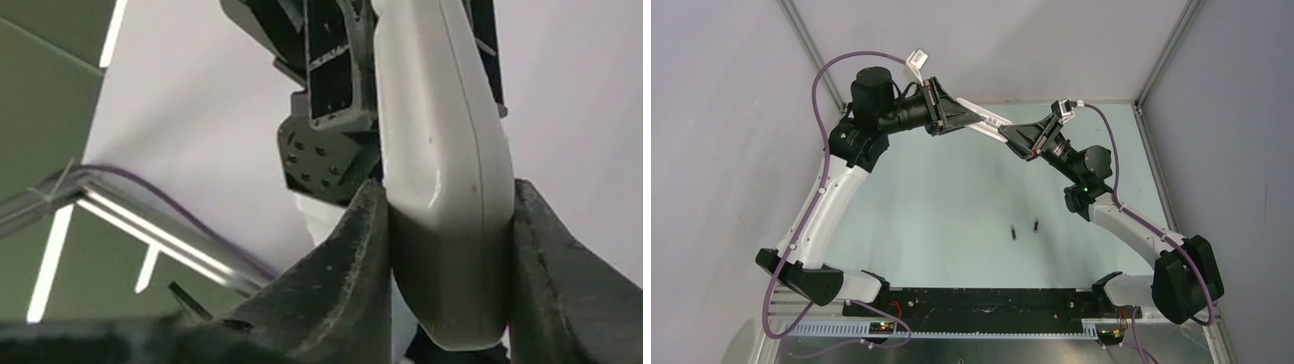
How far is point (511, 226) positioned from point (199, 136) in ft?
2.786

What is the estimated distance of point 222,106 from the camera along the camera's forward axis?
3.005 feet

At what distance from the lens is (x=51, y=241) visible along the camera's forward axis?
1.284 m

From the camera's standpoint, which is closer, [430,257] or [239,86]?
[430,257]

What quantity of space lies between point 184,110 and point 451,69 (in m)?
0.828

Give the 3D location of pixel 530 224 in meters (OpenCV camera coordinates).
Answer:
(0.034, 0.007, 0.110)

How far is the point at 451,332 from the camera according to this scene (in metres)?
0.127

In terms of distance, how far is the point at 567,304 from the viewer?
79 mm

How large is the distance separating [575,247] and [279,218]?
0.844 m

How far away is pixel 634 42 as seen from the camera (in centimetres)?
68.2

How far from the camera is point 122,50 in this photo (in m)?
0.948

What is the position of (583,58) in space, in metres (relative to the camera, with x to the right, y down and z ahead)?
(0.279, -0.131, 0.709)

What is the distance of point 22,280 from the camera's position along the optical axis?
1.362 meters

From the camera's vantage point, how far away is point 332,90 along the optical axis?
25.5cm

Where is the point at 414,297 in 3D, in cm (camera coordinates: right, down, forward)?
(1.7, 2.1, 13.0)

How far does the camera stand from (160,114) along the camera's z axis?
0.959 meters

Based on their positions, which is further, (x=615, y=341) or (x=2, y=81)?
(x=2, y=81)

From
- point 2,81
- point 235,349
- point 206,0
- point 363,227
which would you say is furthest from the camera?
point 2,81

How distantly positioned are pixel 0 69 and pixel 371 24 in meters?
1.252

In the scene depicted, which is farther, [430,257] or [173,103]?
[173,103]

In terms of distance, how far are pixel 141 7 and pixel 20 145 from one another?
550mm

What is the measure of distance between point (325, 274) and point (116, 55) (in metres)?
0.917

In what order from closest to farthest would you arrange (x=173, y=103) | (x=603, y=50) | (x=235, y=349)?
(x=235, y=349) < (x=603, y=50) < (x=173, y=103)
